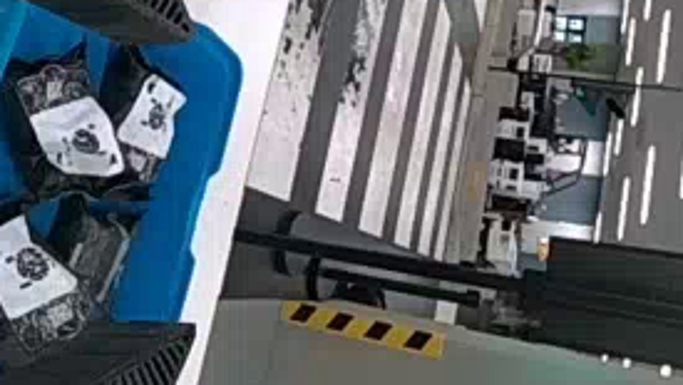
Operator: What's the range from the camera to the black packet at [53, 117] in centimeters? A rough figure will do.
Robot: 38
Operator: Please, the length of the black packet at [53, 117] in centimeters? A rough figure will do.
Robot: 10
